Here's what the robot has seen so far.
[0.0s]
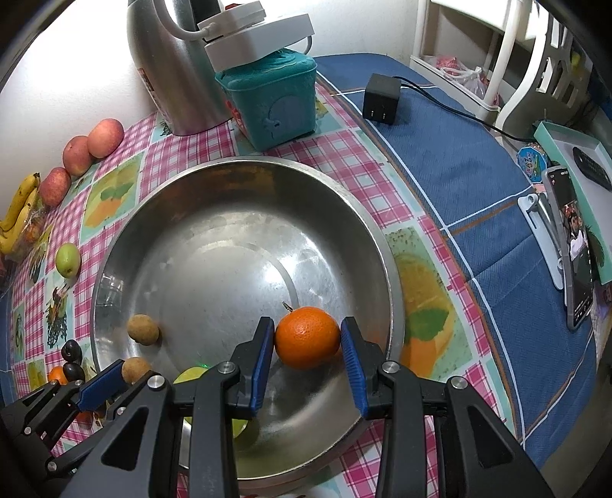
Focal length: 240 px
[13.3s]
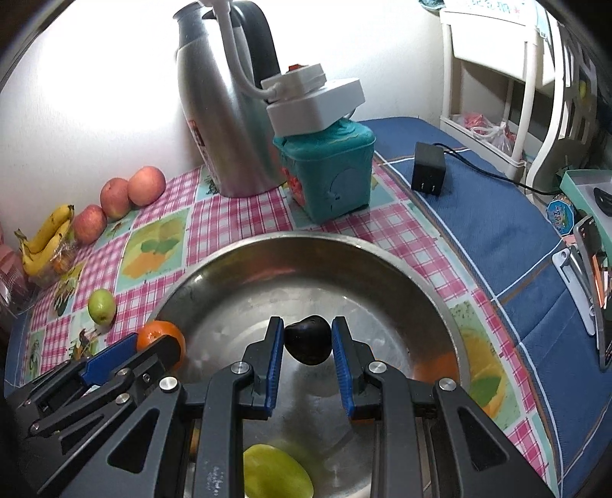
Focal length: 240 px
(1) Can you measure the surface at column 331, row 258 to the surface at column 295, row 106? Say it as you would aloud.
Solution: Twelve centimetres.
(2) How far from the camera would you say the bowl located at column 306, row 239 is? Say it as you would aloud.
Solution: Eighteen centimetres.
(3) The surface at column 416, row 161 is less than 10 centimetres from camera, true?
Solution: No.
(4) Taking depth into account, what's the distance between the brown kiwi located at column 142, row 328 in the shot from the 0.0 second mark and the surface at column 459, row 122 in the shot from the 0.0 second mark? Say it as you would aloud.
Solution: Forty-one centimetres.
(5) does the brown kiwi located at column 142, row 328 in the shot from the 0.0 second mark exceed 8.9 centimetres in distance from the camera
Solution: Yes.
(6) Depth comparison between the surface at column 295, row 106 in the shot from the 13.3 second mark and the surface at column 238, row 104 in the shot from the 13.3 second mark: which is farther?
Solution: The surface at column 238, row 104 in the shot from the 13.3 second mark.
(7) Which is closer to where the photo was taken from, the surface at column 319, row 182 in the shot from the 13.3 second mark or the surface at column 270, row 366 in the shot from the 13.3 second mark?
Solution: The surface at column 270, row 366 in the shot from the 13.3 second mark.
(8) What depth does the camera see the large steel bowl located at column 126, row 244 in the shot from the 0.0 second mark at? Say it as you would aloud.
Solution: Sixteen centimetres.
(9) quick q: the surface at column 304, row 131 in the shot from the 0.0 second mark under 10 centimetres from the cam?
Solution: No.
